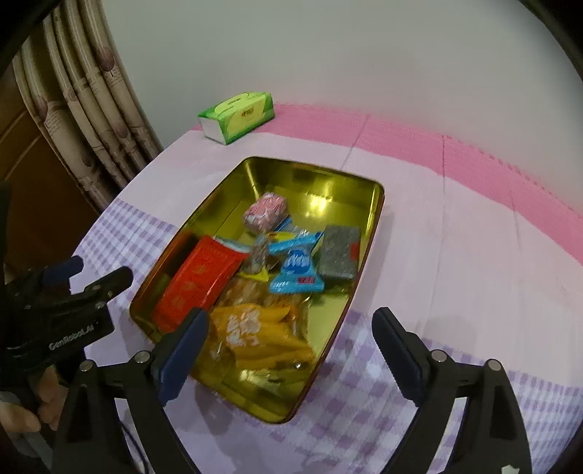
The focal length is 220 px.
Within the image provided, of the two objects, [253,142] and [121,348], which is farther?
[253,142]

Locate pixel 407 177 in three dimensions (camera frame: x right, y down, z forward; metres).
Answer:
(0.168, -0.099, 0.278)

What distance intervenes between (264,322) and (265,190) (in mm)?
198

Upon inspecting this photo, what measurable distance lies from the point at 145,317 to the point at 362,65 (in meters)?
0.525

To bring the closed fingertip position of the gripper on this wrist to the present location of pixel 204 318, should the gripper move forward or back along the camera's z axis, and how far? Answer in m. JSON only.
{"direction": "back", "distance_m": 0.035}

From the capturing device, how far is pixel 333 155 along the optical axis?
324 mm

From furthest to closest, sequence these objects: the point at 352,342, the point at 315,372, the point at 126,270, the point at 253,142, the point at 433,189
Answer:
the point at 253,142 > the point at 433,189 > the point at 352,342 > the point at 126,270 > the point at 315,372

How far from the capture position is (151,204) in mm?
326

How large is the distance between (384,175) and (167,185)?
1.174 ft

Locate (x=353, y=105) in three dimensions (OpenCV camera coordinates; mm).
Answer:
(134, -300, 395)

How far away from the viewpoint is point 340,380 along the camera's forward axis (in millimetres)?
159

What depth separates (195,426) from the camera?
141 mm

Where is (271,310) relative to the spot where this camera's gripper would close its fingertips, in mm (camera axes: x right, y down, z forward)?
(-14, 8, 24)

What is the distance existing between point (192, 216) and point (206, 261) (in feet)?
0.175

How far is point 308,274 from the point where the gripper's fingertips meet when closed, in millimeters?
58

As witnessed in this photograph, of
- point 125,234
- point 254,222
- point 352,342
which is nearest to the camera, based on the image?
point 352,342

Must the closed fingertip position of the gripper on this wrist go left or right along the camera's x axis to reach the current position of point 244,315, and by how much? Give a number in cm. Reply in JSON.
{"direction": "left", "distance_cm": 3.2}

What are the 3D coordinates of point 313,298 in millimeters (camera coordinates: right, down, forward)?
(21, 47, 204)

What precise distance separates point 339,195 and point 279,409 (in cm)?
23.2

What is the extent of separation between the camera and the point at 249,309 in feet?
0.495

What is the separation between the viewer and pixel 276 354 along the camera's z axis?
0.146 metres

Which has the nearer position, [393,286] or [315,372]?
[315,372]

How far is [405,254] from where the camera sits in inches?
8.47

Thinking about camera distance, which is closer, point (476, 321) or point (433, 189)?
point (476, 321)

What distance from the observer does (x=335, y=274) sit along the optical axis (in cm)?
18.7

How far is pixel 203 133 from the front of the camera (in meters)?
0.448

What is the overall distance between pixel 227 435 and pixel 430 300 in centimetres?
22.5
